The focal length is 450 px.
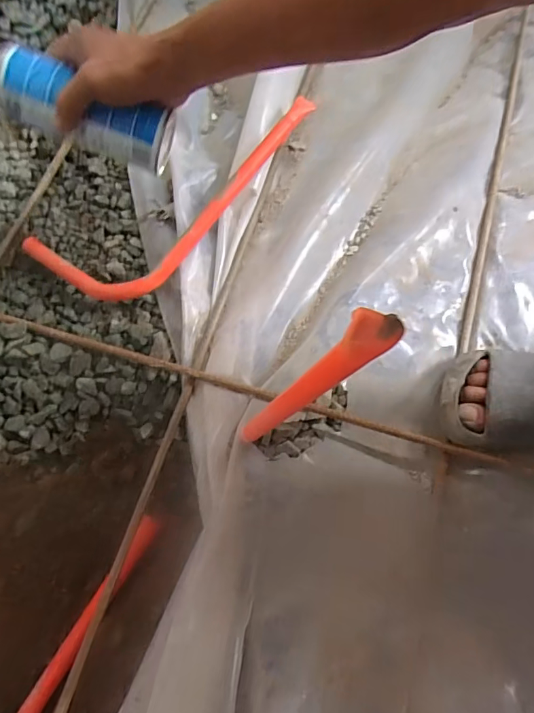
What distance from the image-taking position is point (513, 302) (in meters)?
0.610

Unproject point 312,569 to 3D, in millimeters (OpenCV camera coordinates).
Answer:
(48, 231, 485)

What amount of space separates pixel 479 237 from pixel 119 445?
0.553 metres

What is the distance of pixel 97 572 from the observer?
53.0 centimetres

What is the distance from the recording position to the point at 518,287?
61.7 cm

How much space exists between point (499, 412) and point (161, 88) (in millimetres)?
489

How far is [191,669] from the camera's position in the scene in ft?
1.390

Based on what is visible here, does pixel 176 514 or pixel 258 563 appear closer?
pixel 258 563

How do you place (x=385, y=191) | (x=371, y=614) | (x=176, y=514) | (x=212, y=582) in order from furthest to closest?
(x=385, y=191) > (x=176, y=514) > (x=371, y=614) > (x=212, y=582)

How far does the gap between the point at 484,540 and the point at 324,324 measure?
12.39 inches

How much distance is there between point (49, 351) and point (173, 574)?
294mm

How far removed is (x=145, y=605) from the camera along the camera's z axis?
18.85 inches

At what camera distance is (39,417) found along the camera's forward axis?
1.731 feet

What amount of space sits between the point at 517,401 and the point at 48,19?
0.881 meters

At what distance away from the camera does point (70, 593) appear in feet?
1.701

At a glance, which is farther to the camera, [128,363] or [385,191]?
[385,191]

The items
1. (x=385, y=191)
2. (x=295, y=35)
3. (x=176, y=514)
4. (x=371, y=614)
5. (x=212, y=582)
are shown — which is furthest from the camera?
(x=385, y=191)

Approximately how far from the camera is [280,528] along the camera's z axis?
47.9 centimetres

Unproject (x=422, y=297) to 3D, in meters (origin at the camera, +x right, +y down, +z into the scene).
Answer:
(0.202, -0.076, 0.596)

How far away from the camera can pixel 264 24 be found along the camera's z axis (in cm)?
36.4

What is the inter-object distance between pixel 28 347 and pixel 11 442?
111 mm

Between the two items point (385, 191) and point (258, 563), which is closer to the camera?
point (258, 563)

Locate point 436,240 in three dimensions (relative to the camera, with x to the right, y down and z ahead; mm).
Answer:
(230, -157, 627)
